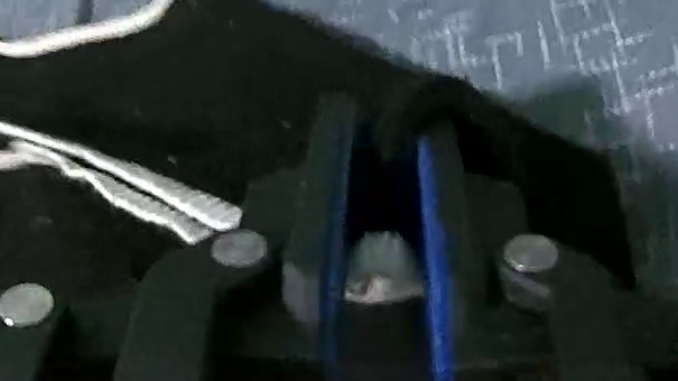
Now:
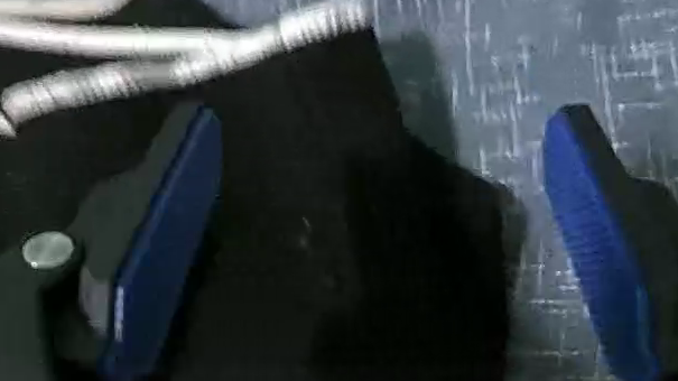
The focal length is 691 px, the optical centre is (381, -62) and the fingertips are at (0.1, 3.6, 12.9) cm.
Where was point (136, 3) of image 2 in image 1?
[175, 11]
